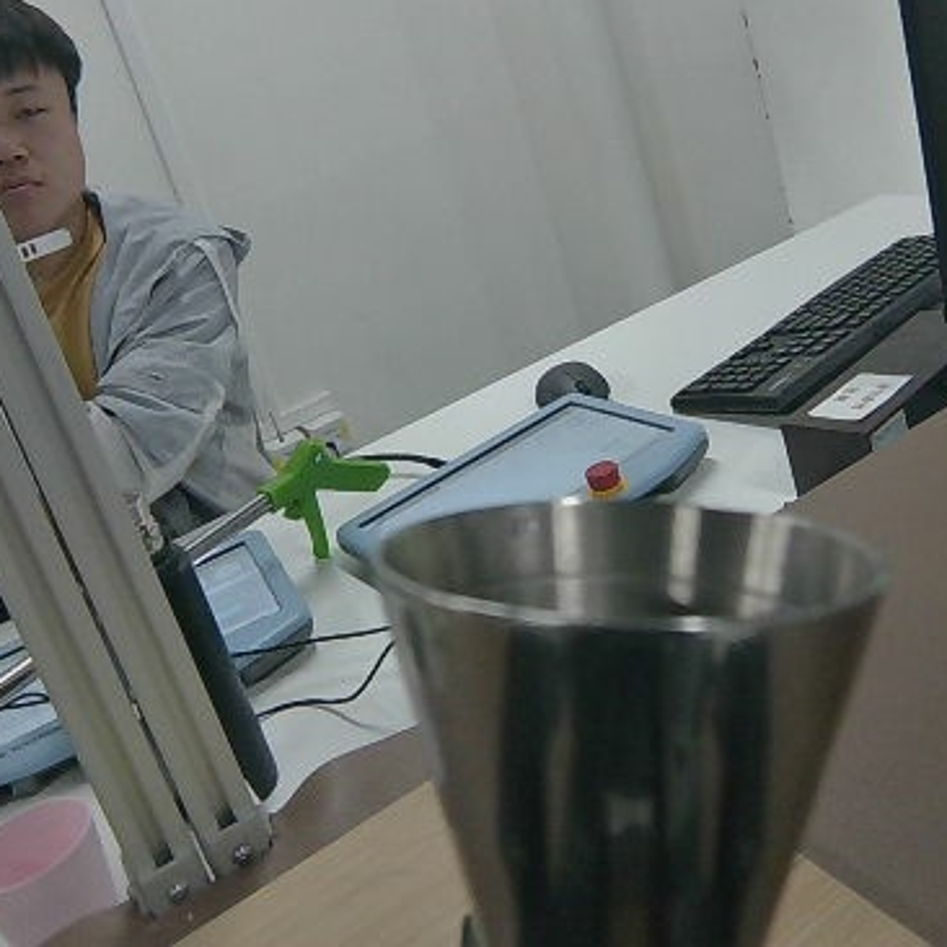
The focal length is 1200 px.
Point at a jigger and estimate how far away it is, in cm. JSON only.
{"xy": [627, 668], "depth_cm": 19.1}
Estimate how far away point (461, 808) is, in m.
0.221
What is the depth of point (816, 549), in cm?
30.3
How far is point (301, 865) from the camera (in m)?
0.553
